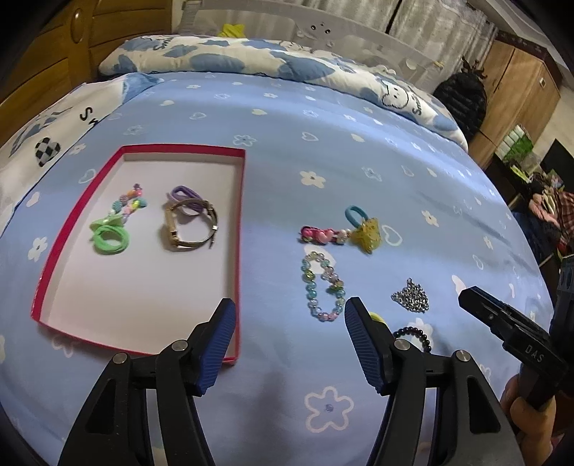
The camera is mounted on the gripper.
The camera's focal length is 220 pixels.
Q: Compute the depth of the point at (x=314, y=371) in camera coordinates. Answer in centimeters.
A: 16.6 centimeters.
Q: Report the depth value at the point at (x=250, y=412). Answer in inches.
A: 5.3 inches.
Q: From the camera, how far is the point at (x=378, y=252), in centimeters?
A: 27.7 centimeters.
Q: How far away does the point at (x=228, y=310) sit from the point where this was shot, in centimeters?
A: 10.4 centimeters.
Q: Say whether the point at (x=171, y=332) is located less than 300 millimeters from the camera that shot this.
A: Yes.
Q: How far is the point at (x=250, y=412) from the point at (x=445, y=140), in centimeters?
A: 137.2 centimeters.
